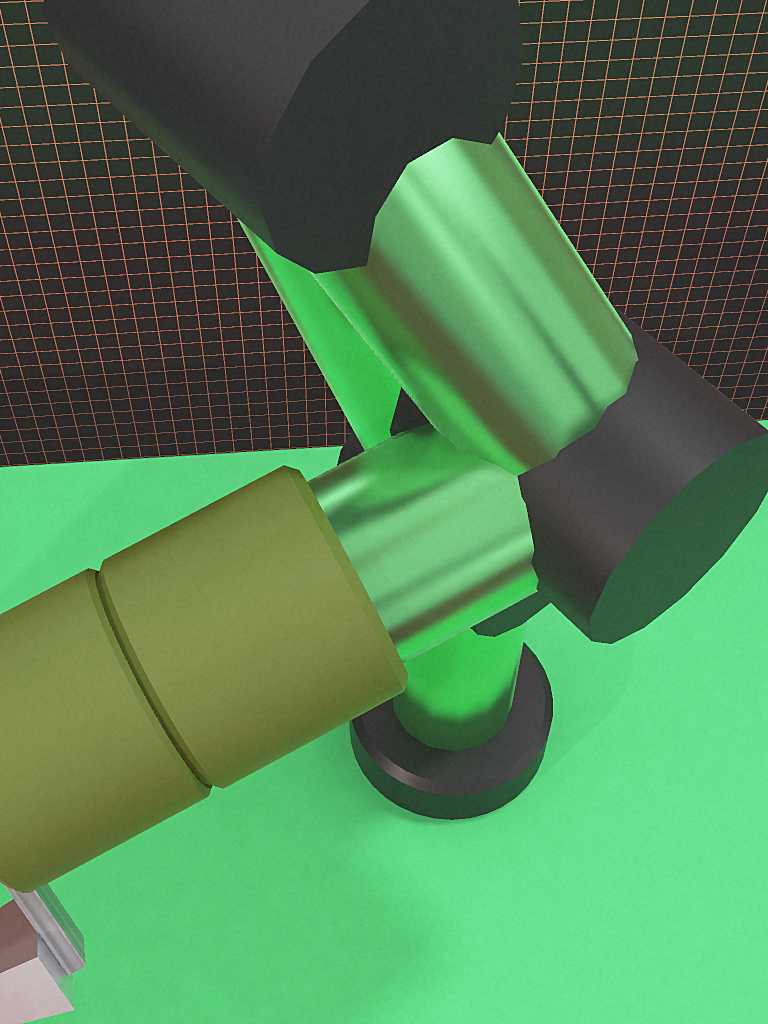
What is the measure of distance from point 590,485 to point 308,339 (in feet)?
0.314

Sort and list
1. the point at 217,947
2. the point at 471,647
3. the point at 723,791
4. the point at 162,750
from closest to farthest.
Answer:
the point at 162,750, the point at 471,647, the point at 217,947, the point at 723,791

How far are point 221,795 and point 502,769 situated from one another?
131 millimetres

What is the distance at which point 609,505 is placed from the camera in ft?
1.192

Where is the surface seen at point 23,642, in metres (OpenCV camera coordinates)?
(-0.089, 0.032, 0.373)

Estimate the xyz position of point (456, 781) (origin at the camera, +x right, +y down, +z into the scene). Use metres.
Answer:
(0.032, 0.118, 0.662)

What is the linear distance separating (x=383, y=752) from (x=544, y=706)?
7.7 cm

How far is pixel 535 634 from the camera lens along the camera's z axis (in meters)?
0.745

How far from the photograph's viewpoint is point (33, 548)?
76.9 cm

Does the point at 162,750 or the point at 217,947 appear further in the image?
the point at 217,947

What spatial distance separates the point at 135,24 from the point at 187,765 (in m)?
0.177

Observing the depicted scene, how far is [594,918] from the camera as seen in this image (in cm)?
66.4

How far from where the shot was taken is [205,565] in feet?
1.221

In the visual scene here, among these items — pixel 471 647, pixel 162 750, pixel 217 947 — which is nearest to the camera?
pixel 162 750

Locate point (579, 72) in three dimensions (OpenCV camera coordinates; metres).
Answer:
(0.105, -0.236, 0.808)

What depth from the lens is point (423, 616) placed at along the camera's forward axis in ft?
1.253

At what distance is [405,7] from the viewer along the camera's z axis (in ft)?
0.938

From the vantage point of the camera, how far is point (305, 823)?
68.7 cm

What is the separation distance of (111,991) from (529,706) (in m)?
0.220

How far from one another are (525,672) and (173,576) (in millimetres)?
347

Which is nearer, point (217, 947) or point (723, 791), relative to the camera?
point (217, 947)

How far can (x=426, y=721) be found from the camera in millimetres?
654

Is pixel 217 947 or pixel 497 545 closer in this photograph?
pixel 497 545
